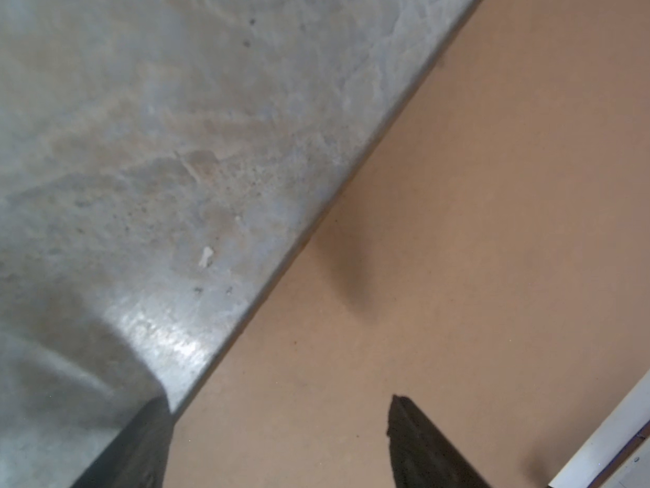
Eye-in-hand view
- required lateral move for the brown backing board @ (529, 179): right
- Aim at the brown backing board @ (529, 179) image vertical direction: up
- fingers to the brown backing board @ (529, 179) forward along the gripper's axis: 50 millimeters
